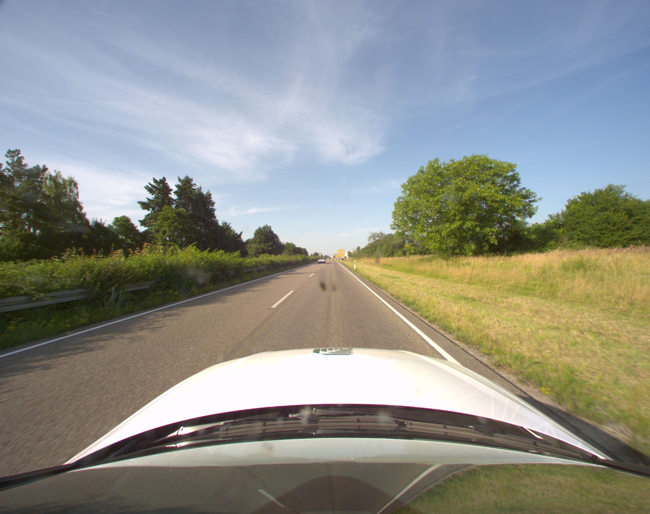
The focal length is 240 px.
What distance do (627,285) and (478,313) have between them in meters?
4.41

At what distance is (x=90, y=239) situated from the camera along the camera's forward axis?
84.4 feet

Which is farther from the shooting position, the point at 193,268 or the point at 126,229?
the point at 126,229

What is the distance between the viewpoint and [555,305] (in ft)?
22.3

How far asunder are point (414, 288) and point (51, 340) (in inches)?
451

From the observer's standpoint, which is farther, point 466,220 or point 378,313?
point 466,220

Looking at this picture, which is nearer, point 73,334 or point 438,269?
point 73,334

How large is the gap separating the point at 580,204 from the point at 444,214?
57.9 feet

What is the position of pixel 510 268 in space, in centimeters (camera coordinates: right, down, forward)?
(990, 73, 1332)

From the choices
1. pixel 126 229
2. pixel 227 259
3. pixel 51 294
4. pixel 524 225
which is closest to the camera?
pixel 51 294

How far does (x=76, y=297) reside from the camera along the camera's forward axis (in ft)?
21.2

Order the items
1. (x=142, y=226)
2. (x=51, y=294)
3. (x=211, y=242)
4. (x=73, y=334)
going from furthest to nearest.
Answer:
(x=211, y=242) → (x=142, y=226) → (x=51, y=294) → (x=73, y=334)

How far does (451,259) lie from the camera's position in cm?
2338

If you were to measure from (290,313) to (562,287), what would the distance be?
8.95m

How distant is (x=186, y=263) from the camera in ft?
38.1

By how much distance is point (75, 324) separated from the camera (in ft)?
18.6

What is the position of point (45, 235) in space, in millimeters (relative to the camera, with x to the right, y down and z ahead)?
(-26065, -1801, 22294)

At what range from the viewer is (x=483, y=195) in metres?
18.3

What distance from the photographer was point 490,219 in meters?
24.5

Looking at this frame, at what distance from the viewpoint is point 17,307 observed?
17.2 ft

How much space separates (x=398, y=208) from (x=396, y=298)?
17496 mm

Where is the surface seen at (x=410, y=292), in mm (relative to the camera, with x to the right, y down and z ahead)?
(3318, 1488, 9939)

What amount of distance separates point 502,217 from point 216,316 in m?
25.7
